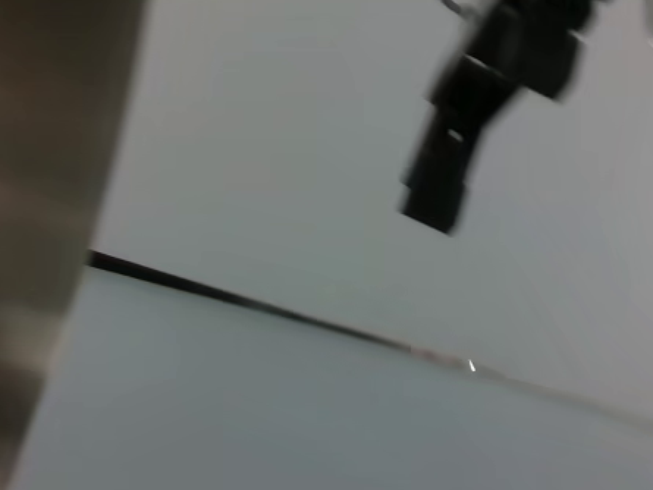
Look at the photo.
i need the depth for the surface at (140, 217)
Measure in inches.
33.4 in
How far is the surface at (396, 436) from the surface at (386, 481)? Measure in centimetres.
6.6 cm
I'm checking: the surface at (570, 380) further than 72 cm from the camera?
Yes
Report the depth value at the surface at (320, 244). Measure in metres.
0.852 m
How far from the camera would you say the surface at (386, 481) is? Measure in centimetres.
72.5 cm
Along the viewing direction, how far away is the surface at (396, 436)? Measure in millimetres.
785 mm
